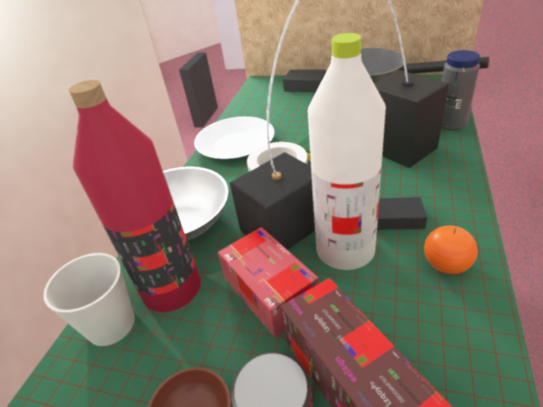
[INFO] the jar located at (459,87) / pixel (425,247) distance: 384mm
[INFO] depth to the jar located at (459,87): 760mm
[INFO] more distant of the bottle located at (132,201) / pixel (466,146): pixel (466,146)
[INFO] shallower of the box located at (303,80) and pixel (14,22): pixel (14,22)
